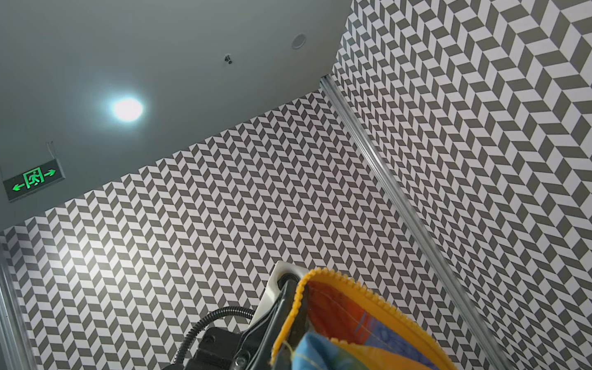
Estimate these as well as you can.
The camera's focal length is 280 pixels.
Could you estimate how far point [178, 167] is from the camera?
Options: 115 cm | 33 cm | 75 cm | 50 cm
75 cm
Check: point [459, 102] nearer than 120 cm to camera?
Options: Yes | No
Yes
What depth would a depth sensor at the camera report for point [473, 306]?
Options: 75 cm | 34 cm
75 cm
